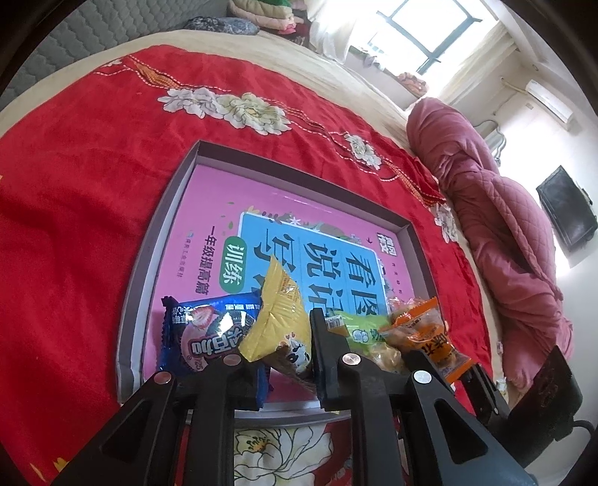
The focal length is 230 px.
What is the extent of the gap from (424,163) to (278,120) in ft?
1.935

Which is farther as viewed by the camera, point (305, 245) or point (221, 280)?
point (305, 245)

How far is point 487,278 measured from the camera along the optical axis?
484mm

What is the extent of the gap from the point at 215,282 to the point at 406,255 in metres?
0.255

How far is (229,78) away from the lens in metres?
0.329

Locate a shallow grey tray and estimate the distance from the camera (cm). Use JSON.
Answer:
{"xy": [156, 239], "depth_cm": 14.0}

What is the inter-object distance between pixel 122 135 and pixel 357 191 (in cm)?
31.7

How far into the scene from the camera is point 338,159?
1.116ft

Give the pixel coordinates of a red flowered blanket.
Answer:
[75, 187]

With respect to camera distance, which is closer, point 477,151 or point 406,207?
point 406,207

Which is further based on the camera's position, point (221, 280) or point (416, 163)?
point (416, 163)

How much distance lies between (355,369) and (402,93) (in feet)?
10.305

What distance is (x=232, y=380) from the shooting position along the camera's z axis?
68 millimetres

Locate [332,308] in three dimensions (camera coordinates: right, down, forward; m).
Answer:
(0.034, 0.046, 0.198)

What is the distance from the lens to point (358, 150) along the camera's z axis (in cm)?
39.1

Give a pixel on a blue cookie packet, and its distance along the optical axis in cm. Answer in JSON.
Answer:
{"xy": [202, 333], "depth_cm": 11.6}

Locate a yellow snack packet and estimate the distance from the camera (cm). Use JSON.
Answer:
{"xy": [279, 313], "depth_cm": 8.0}

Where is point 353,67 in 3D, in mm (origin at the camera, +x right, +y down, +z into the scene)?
(665, -2131, 1885)

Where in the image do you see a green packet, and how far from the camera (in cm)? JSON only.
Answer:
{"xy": [360, 329], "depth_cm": 17.8}

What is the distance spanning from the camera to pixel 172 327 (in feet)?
0.364

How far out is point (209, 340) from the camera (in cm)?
11.7

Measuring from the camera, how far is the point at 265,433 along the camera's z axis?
117 millimetres
